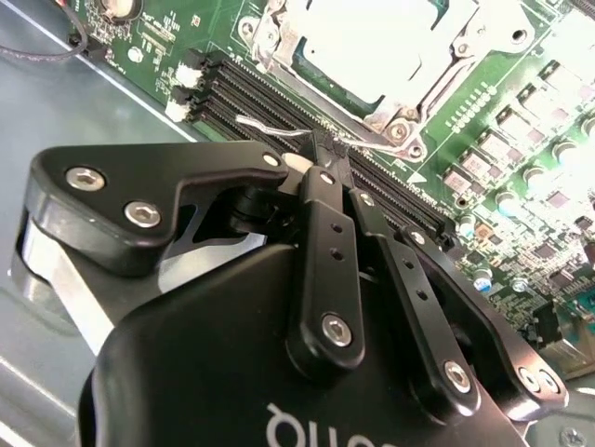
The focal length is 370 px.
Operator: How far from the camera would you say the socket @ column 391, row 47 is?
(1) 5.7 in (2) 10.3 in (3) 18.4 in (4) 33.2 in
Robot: (1)
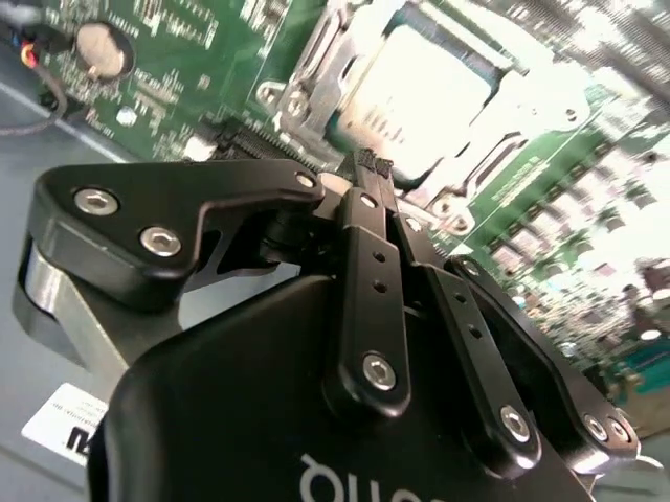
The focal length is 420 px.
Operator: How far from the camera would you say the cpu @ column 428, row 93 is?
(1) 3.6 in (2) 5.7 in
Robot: (2)
